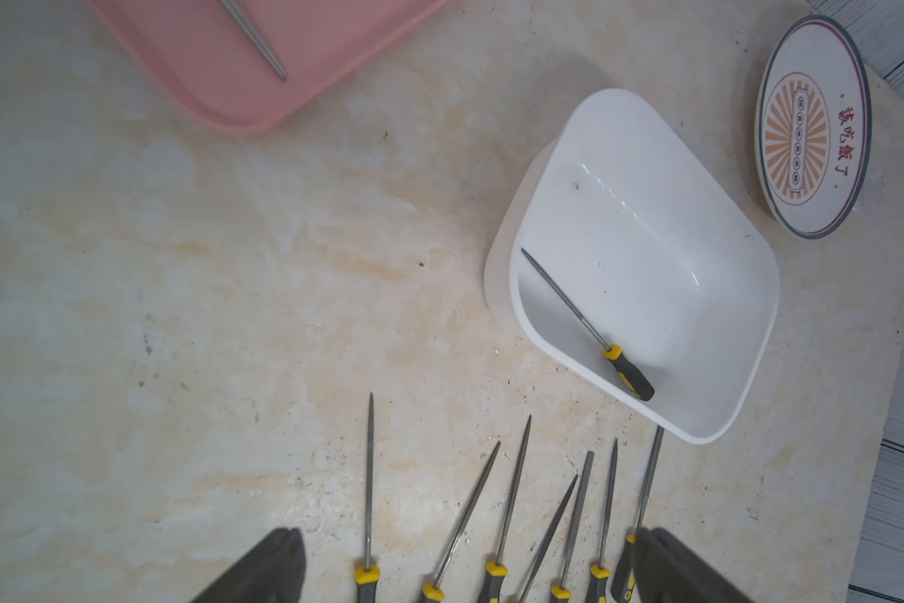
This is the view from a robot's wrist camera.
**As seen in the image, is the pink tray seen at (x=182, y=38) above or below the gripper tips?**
The pink tray seen at (x=182, y=38) appears above the gripper tips in the image.

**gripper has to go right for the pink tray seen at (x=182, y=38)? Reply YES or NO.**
NO

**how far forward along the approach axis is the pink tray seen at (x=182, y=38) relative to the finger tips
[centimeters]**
16.8 centimeters ahead.

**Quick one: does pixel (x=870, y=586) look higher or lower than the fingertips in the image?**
Pixel (x=870, y=586) is lower in the image.

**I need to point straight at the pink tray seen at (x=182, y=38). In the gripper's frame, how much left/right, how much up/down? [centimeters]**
Move the gripper 14.2 centimeters left and 13.2 centimeters up.

